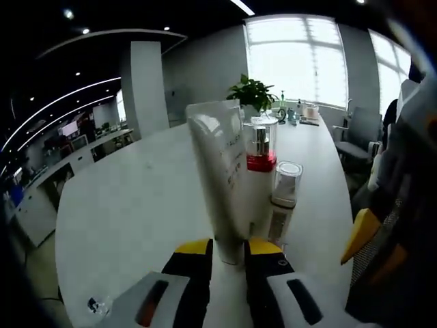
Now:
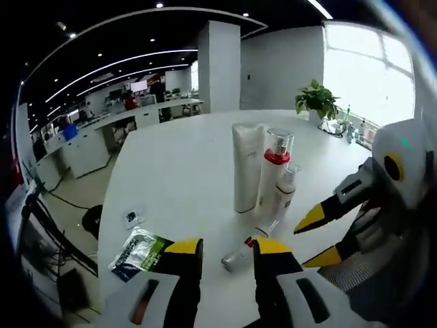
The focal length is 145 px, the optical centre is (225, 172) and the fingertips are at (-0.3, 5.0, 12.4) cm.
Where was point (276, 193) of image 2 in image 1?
[273, 211]
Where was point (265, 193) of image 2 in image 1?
[258, 216]
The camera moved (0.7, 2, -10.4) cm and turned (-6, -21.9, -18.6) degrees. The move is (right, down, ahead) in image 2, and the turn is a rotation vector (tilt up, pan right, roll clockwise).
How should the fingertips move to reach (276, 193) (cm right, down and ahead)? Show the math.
Match in image 1: (273, 211)
Lens distortion: small
Without the rotation = (273, 211) rotated by (6, 21.9, 18.6) degrees = (326, 227)
Parallax in x = 326 - 276 = 50 px
Pixels from centre = 326 - 225 = 101 px
Depth = (focal length * move right - pixels from centre * move ahead) / parallax = (145 * 0.7 - 101 * (-10.4)) / 50 = (101.5 - (-1050.4)) / 50 = 1151.9 / 50 = 23.0 cm
Right of the camera ≈ 8.5 cm
Down from the camera ≈ 3.4 cm
From the fingertips = (right, down, depth) - fingertips = (8.5, 3.4, 23.0) - (-0.3, 5.0, 12.4) = (8.8, -1.6, 10.6) cm
Between the fingers? no
